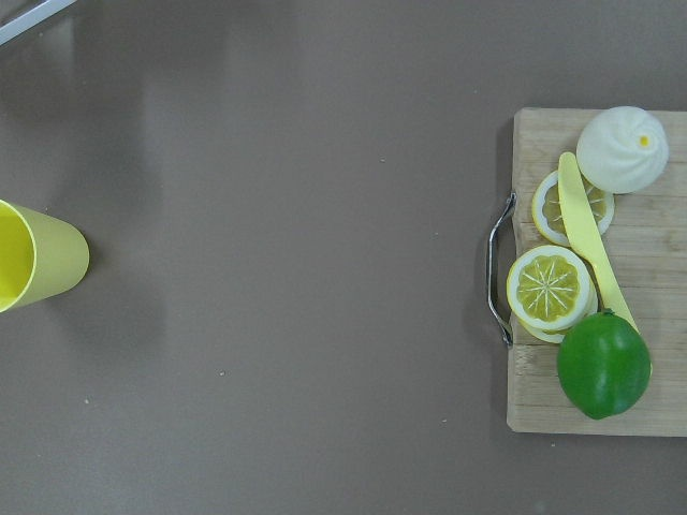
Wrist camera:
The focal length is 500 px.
what depth is the spot at x=144, y=481 at Answer: approx. 15.2 inches
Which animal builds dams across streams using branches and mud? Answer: Beavers build dams across streams with branches and mud.
At what distance from the camera does the yellow knife @ x=582, y=221 appear? Answer: approx. 13.9 inches
What's the depth to the white bun @ x=623, y=148? Answer: approx. 12.8 inches
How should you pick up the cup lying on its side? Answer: Grip it gently around its sides so that it doesn't roll away or get squashed.
Estimate how far from the lens the yellow cup @ x=38, y=258 is. Answer: approx. 12.2 inches
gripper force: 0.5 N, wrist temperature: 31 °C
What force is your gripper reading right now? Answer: 0.5 N
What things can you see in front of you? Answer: A cup, knife, board, bun, lime and lemon slices.
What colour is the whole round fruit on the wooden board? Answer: The whole fruit on the board is green.
